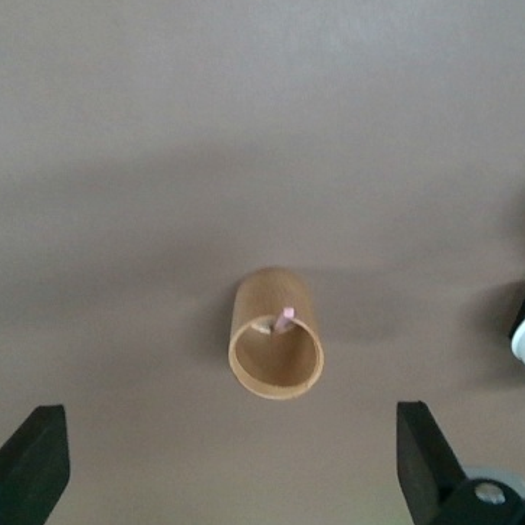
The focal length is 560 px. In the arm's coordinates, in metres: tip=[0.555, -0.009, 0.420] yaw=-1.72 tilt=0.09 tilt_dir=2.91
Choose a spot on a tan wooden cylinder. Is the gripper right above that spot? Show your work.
Tan wooden cylinder: at (275, 359)
Going straight down, the gripper lands at: (259, 182)
Offset right in the picture ≈ 0.014 m
Offset up in the picture ≈ -0.163 m
Picture right, in the arm's axes = (cos(yaw), sin(yaw)) = (cos(-1.72), sin(-1.72)) = (-0.149, -0.989)
Picture up, in the arm's axes = (-sin(yaw), cos(yaw)) = (0.989, -0.149)
Move = offset right * picture right + offset up * picture up = 0.014 * (-0.149, -0.989) + (-0.163) * (0.989, -0.149) = (-0.163, 0.010) m
Target = tip + move = (0.555, -0.009) + (-0.163, 0.010) = (0.392, 0.001) m
Distance to move = sqrt((-0.163)^2 + 0.010^2) = 0.163 m
Lined up (within 0.02 m)? 0.163 >= 0.02, so no
